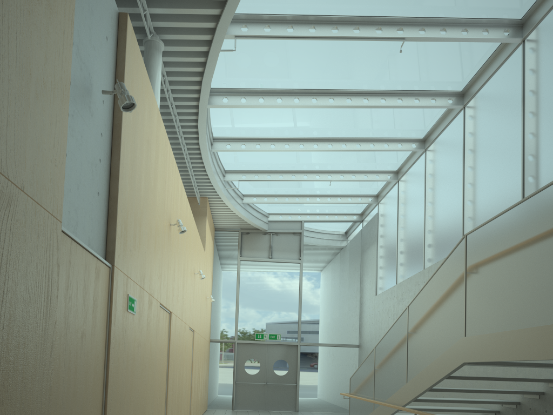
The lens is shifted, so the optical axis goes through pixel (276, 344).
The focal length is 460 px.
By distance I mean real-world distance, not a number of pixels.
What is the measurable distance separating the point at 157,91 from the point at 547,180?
492cm

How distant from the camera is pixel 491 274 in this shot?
157 inches

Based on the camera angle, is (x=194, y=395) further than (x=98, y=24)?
Yes

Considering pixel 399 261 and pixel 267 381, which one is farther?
pixel 267 381

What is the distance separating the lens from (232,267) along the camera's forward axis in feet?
47.4

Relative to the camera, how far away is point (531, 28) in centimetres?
613

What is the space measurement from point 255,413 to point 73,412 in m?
10.7

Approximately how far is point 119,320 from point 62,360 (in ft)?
3.70

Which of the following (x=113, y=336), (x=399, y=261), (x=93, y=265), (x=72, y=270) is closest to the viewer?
(x=72, y=270)

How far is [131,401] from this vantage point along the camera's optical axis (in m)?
4.30

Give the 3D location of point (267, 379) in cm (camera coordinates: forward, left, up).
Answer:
(1438, 28, -107)

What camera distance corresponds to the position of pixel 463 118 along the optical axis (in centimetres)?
803

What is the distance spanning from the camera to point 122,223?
12.4 feet

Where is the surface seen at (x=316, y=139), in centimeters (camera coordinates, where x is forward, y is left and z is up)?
(953, -82, 426)

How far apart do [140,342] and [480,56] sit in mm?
6720

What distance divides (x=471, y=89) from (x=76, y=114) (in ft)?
23.8

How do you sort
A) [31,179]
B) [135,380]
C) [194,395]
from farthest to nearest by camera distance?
1. [194,395]
2. [135,380]
3. [31,179]

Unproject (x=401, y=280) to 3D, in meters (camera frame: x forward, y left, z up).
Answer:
(10.95, -2.98, 1.54)

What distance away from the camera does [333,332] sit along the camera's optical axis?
47.8ft

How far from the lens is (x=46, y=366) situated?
7.91 feet

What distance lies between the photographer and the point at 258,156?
10325 millimetres

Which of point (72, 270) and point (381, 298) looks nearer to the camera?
point (72, 270)

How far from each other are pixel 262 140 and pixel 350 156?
221 centimetres
